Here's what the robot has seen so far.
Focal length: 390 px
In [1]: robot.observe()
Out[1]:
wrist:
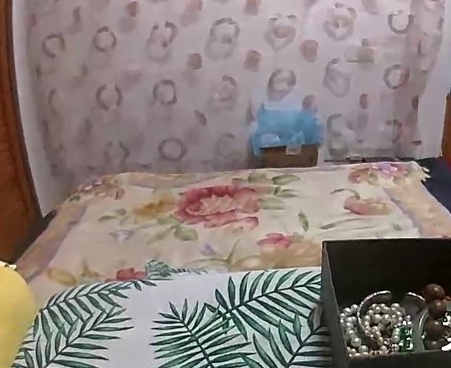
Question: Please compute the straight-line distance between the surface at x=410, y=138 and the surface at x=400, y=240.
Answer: 206 centimetres

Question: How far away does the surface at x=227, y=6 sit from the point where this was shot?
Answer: 193 centimetres

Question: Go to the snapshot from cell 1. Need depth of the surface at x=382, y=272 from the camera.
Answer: 29 centimetres

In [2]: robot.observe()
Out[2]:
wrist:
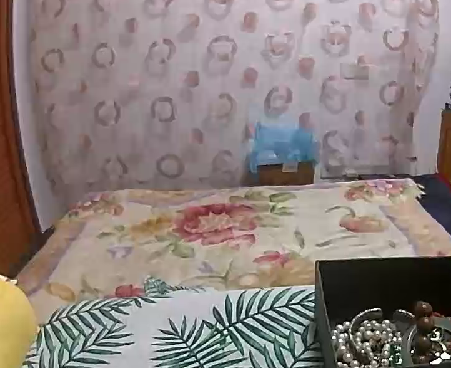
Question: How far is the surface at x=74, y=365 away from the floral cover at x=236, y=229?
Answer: 90 centimetres

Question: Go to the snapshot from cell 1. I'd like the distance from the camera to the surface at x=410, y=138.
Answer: 210 centimetres

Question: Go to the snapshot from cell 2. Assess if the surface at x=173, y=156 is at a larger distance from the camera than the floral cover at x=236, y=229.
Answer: yes

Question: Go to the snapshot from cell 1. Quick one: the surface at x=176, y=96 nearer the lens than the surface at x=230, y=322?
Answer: no

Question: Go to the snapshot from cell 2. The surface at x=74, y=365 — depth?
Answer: 30 centimetres

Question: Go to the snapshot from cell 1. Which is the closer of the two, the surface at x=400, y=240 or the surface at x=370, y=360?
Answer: the surface at x=370, y=360

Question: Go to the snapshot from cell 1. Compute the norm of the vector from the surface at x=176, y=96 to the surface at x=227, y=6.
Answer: 55 centimetres

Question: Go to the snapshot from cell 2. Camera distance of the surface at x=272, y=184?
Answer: 196 centimetres

